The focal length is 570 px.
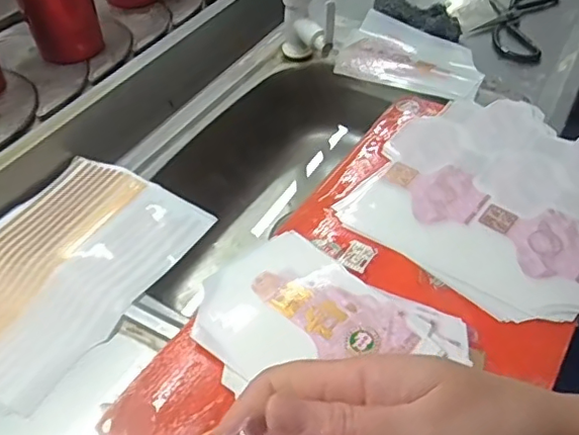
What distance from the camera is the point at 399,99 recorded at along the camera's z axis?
70.4cm

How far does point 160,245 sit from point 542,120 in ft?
1.42

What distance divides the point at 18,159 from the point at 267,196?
28.3cm

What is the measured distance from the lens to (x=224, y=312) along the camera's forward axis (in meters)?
0.47

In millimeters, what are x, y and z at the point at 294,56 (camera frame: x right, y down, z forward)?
(9, -213, 750)

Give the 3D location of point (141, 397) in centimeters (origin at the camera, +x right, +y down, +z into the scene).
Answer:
(-10.9, 13.5, 43.9)

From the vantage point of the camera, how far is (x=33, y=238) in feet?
1.81

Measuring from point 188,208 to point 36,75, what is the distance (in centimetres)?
26.4

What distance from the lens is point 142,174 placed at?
611 millimetres

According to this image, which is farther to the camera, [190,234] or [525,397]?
[190,234]

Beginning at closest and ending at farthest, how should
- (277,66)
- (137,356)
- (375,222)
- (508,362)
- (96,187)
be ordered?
(508,362)
(137,356)
(375,222)
(96,187)
(277,66)

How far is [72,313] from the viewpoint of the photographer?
50.0 cm

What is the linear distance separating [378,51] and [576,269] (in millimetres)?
406

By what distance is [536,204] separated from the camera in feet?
1.75

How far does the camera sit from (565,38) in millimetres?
756

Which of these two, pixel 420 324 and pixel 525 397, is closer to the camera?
pixel 525 397

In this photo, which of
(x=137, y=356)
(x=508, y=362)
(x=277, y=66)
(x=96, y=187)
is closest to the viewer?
(x=508, y=362)

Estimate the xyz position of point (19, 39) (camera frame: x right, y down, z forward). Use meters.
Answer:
(-0.332, -0.220, 0.738)

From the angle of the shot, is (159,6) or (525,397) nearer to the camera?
(525,397)

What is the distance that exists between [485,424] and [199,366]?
11.43 inches

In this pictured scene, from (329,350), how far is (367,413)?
0.781 feet

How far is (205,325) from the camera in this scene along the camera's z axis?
464 millimetres

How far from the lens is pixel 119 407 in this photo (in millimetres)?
434
